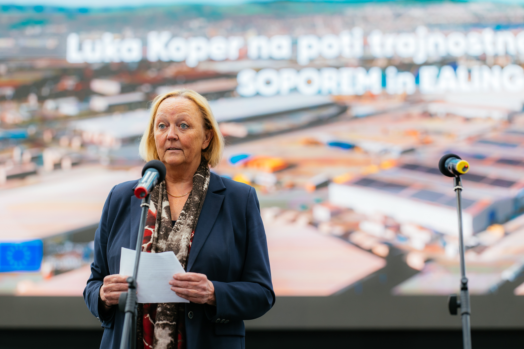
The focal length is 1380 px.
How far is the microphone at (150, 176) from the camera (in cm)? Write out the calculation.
Opposite edges: (134, 193), (164, 164)
Physical size across the line of sight ~ 10.5 cm
Size in the image = sqrt((164 - 134)**2 + (193 - 164)**2) = 42 px
Depth = focal length * physical size / size in the image = 1380 * 10.5 / 42 = 345.0 cm
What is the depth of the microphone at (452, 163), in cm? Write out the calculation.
Opposite edges: (438, 165), (469, 165)
Physical size across the line of sight ~ 8.1 cm
Size in the image = 469 - 438 = 31 px
Depth = focal length * physical size / size in the image = 1380 * 8.1 / 31 = 360.6 cm
